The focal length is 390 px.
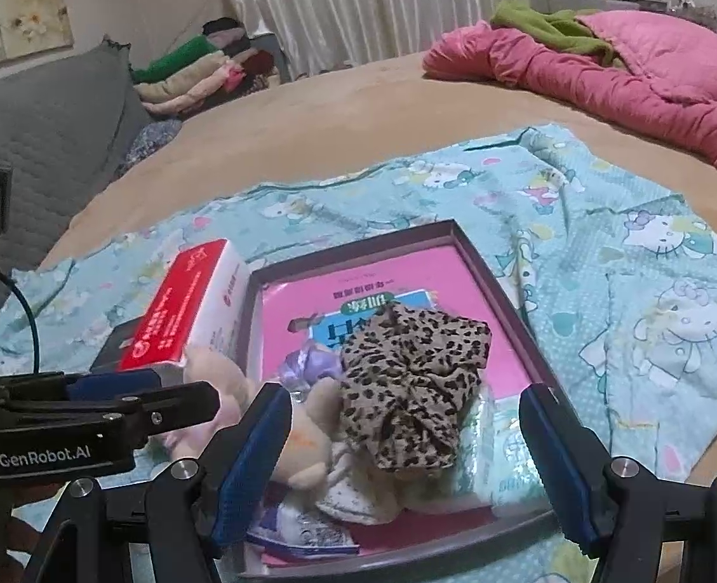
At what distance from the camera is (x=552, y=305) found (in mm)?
303

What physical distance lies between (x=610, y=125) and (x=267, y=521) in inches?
30.94

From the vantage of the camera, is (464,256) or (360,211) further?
(360,211)

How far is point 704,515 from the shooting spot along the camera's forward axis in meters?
0.05

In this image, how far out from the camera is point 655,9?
4.637 ft

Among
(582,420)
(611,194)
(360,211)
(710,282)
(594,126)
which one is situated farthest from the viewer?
(594,126)

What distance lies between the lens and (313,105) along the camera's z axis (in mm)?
1085

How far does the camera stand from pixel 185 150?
1.09 metres

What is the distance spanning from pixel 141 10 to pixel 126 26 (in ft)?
0.95

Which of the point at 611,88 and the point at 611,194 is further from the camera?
the point at 611,88

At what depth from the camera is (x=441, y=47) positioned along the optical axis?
0.97 meters

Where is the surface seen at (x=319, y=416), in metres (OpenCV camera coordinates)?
(-0.022, 0.067, 0.204)

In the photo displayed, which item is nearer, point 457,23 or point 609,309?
point 609,309

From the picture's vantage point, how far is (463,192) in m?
0.49

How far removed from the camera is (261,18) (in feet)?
7.12

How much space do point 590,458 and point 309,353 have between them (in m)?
0.18

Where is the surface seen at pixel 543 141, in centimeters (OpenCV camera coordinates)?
(27.3, -22.8, 51.2)

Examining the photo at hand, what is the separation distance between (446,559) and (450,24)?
3119 mm

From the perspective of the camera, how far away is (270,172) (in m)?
0.72

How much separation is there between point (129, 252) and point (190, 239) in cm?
14.8

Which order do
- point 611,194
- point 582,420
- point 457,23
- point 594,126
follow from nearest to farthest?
point 582,420 → point 611,194 → point 594,126 → point 457,23

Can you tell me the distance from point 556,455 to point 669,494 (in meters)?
0.03

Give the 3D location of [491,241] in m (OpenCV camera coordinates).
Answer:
(0.142, -0.054, 0.403)
